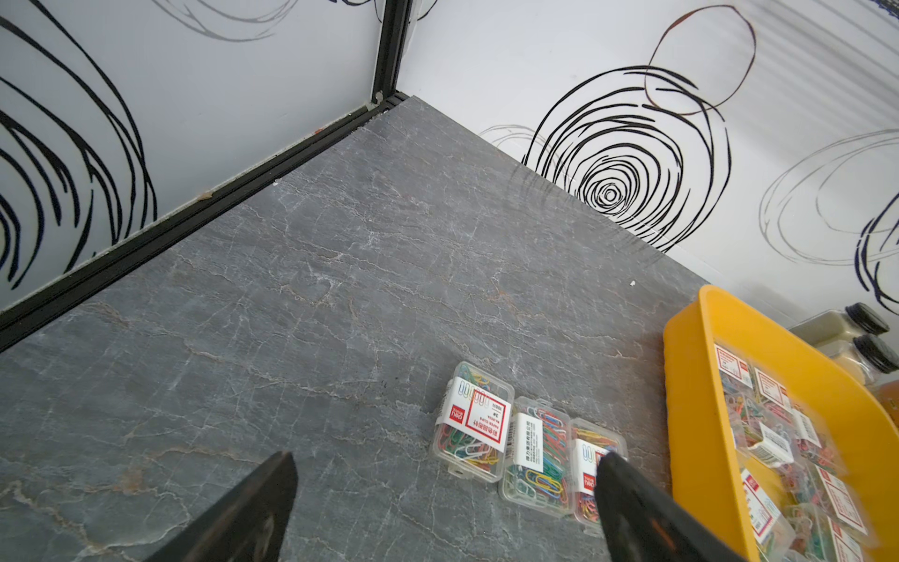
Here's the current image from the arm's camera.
Say whether the shallow yellow plastic tray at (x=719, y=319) is left of the gripper.
Answer:
no
Determine the axial distance between the fingertips and the shallow yellow plastic tray.
Answer:
about 0.27 metres
